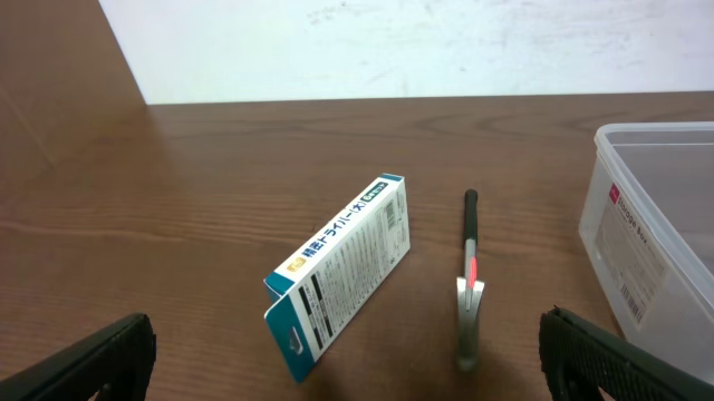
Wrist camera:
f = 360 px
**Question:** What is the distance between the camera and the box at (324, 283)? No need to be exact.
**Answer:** ~0.23 m

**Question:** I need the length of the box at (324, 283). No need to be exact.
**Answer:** ~0.15 m

